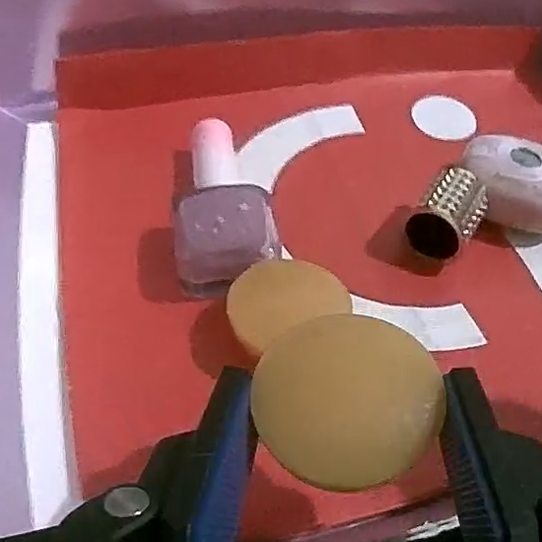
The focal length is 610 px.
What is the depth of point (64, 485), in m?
0.145
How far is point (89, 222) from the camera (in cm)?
21.5
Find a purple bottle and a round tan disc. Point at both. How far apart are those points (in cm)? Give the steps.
Purple bottle: at (227, 231), depth ≈ 19.6 cm
Round tan disc: at (347, 391), depth ≈ 11.4 cm
Offset across the image ≈ 5.0 cm
Depth offset = 19.6 − 11.4 = 8.2 cm
Straight-line distance = √(offset across the image² + depth offset²) = √(5.0² + 8.2²) = 9.6 cm
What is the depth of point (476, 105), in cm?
30.2
